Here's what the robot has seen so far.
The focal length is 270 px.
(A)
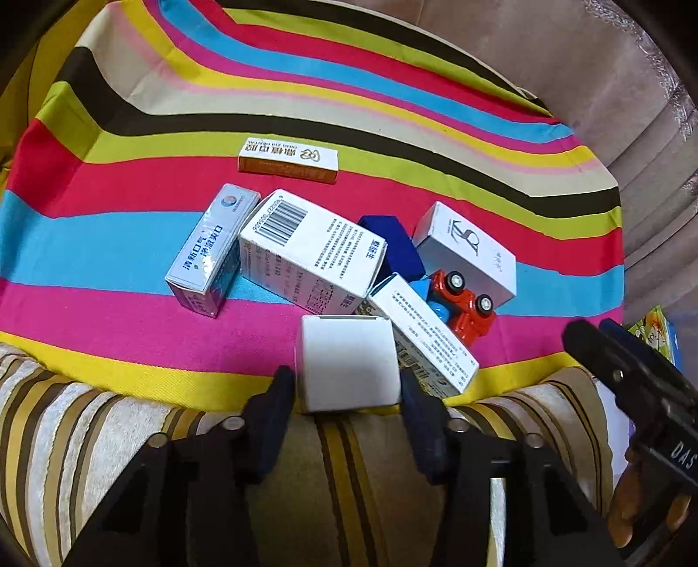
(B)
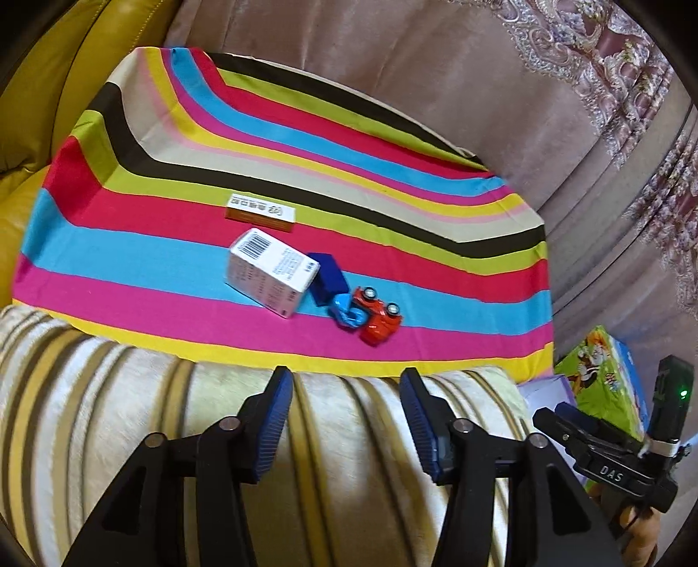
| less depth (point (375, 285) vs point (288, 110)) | point (375, 285) |
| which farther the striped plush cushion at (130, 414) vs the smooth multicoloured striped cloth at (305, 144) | smooth multicoloured striped cloth |
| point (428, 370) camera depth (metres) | 0.26 |
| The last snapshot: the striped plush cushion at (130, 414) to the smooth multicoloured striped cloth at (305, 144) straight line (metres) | 0.53 |
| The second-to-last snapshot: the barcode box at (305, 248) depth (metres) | 0.12 |
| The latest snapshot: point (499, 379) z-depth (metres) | 0.22 |
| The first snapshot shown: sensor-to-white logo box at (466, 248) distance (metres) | 0.16 |
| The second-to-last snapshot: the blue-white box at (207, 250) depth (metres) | 0.11 |
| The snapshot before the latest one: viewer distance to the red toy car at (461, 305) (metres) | 0.15 |
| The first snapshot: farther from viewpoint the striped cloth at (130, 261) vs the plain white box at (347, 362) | striped cloth |
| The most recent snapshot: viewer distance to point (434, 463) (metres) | 0.06 |
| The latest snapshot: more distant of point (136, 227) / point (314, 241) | point (314, 241) |
